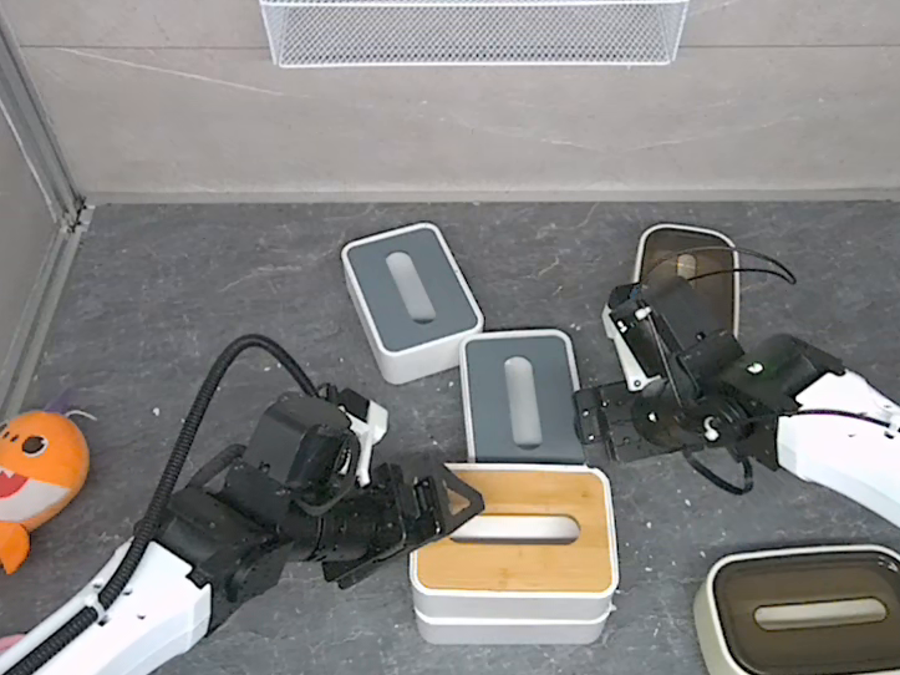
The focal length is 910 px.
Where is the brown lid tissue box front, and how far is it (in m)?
(773, 629), 0.813 m
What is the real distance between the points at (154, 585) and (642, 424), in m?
0.398
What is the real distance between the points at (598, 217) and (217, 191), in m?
0.530
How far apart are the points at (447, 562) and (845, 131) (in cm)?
79.4
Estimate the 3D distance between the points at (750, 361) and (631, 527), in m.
0.379
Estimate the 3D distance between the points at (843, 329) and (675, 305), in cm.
54.1
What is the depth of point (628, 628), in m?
0.869
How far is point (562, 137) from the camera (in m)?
1.199
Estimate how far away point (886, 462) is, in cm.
52.8
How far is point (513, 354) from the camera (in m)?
1.008
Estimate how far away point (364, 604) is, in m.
0.883
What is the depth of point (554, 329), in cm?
102.5
